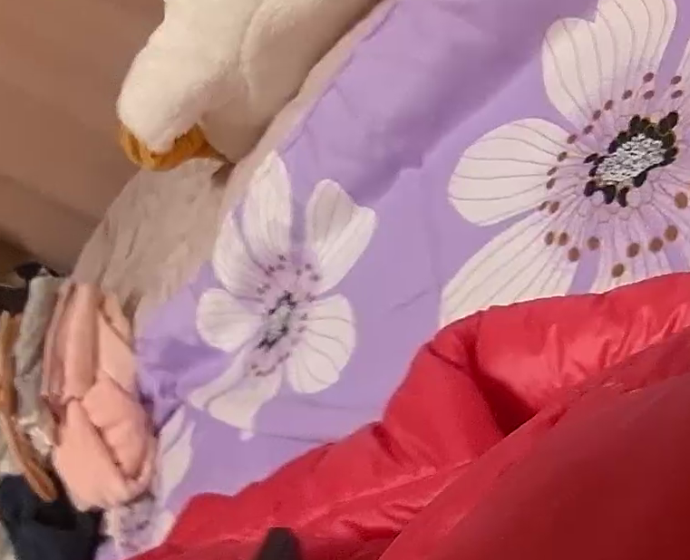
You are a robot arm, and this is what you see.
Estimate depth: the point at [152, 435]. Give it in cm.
61.0 centimeters
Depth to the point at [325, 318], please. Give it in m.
0.373 meters
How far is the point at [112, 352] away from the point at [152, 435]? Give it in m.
0.115 meters
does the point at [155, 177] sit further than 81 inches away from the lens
no
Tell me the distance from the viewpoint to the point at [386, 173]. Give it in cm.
36.9 centimeters
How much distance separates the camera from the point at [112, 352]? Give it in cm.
64.1 centimeters
